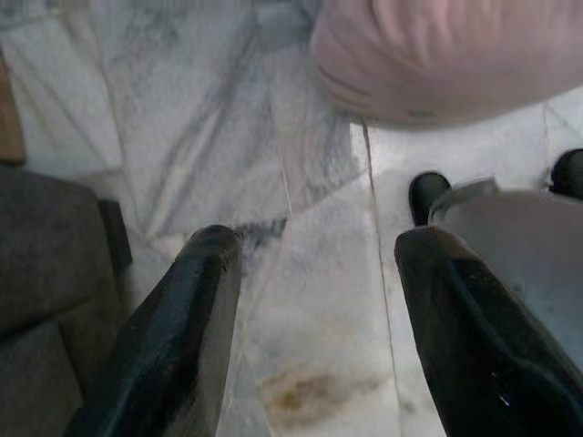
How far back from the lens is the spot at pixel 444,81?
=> It's roughly 13.7 inches from the lens.
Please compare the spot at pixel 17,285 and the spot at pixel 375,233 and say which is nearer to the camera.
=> That's the spot at pixel 17,285.
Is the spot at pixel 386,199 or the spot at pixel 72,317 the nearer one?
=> The spot at pixel 72,317.
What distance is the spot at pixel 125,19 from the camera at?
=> About 25.1 inches.
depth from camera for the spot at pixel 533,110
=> That's 22.0 inches.
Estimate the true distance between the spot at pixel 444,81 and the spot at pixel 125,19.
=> The distance is about 22.3 inches.
